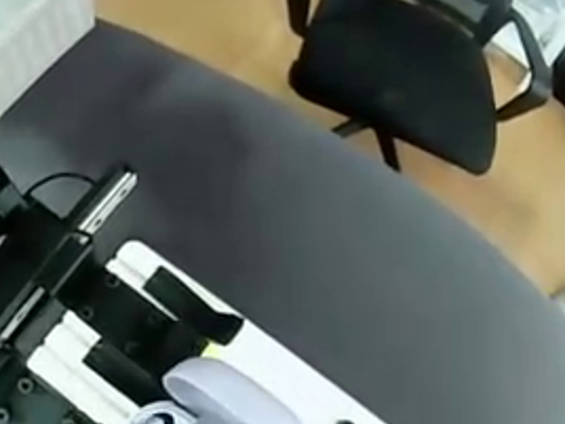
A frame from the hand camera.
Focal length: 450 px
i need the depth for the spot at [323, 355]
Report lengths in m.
0.302 m.
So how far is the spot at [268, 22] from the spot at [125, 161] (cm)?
138.6 cm.
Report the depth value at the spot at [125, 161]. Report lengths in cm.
34.1 cm.
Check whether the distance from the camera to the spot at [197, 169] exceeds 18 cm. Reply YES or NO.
YES.
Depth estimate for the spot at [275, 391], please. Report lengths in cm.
27.9 cm.
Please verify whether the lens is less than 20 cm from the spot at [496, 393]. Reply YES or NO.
NO.
